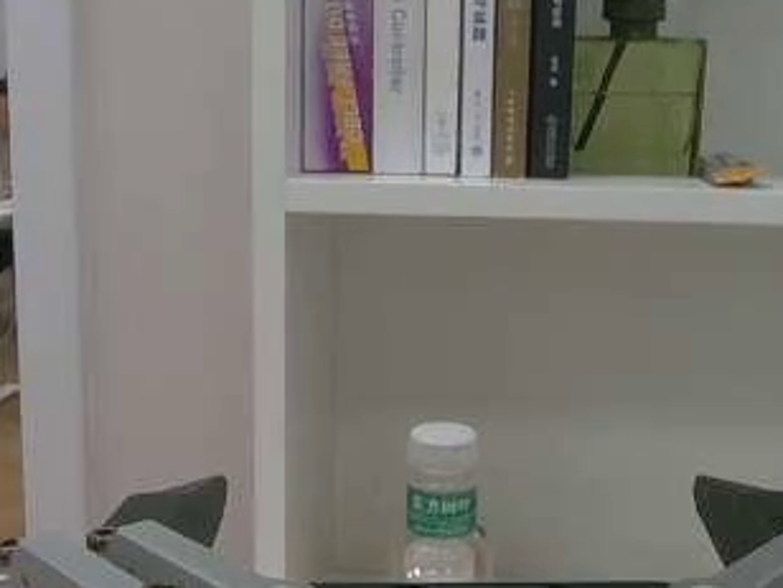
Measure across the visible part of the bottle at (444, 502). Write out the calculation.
Physical span ~ 3.9 cm
Edges: (408, 502), (476, 502)
Apparent span = 476 - 408 = 68 px
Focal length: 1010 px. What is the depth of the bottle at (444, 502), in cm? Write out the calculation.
Distance from the camera = focal length * physical span / apparent span = 1010 * 3.9 / 68 = 57.9 cm
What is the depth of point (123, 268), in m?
0.822
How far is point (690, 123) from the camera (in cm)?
64.9
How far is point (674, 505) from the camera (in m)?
0.820
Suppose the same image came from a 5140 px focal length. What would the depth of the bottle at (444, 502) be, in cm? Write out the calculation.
Distance from the camera = focal length * physical span / apparent span = 5140 * 3.9 / 68 = 294.8 cm
